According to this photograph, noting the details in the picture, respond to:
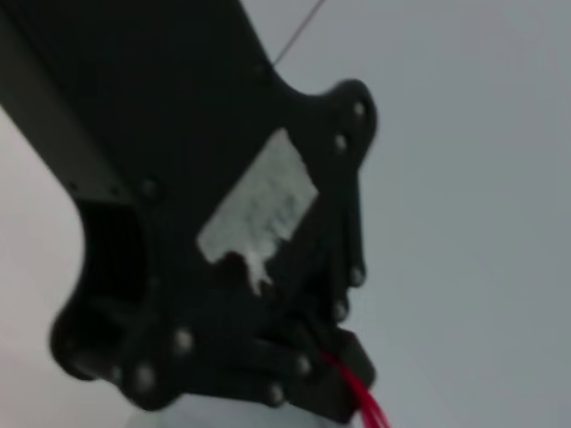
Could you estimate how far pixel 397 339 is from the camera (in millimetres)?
434

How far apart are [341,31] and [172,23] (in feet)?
1.222

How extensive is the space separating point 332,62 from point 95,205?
0.367 metres

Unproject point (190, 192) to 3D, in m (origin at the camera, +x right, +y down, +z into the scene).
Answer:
(-0.020, -0.005, 0.154)

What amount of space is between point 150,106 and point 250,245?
4.5 centimetres

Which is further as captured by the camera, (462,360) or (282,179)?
(462,360)

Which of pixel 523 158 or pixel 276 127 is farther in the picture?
pixel 523 158

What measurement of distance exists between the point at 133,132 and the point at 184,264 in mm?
33

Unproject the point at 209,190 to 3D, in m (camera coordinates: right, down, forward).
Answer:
(-0.017, -0.005, 0.158)

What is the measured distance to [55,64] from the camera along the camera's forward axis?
0.126 metres

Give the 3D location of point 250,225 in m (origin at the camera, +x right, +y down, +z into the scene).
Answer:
(-0.008, 0.003, 0.169)

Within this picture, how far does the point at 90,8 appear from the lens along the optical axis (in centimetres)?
12.8

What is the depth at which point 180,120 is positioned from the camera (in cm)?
14.8

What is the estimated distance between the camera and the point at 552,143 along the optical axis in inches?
15.16

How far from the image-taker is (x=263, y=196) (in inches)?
6.69

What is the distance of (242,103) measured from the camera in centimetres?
15.8

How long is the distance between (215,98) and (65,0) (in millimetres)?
38

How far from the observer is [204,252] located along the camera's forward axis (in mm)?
162

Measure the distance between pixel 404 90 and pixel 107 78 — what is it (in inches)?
13.51

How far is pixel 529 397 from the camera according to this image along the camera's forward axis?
0.382m

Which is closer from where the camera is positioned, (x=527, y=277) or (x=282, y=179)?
(x=282, y=179)
